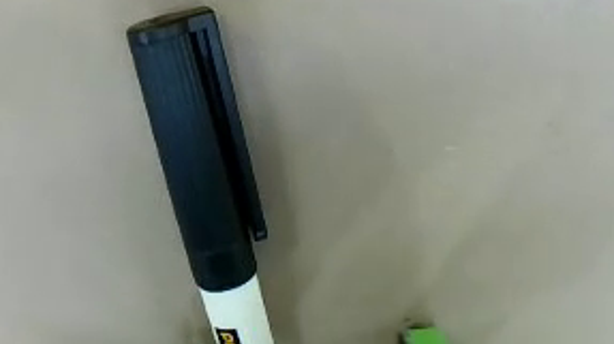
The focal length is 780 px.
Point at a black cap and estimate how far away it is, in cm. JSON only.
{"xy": [178, 48], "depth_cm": 12.8}
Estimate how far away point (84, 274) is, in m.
0.156
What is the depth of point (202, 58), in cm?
13.1
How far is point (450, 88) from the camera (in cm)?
13.6
